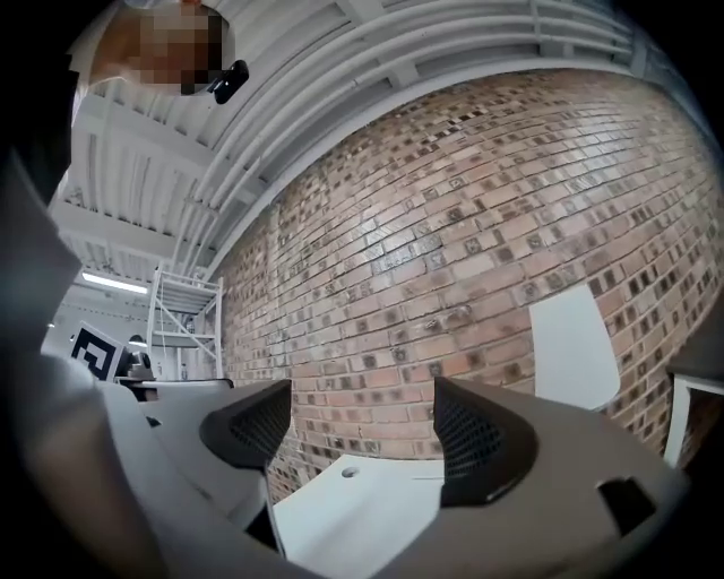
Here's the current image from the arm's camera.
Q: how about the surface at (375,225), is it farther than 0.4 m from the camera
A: yes
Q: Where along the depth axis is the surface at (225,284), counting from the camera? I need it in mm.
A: 1403 mm
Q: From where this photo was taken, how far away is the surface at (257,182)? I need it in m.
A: 1.434 m
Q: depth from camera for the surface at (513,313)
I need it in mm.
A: 362 mm
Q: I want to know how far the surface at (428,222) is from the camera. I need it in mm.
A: 525 mm
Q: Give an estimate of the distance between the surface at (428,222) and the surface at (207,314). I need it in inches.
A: 97.8 in
